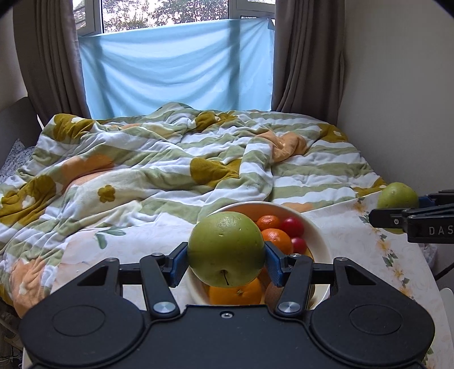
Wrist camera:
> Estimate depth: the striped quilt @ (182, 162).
~70.4 centimetres.
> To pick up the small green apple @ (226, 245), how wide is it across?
~4.7 centimetres.
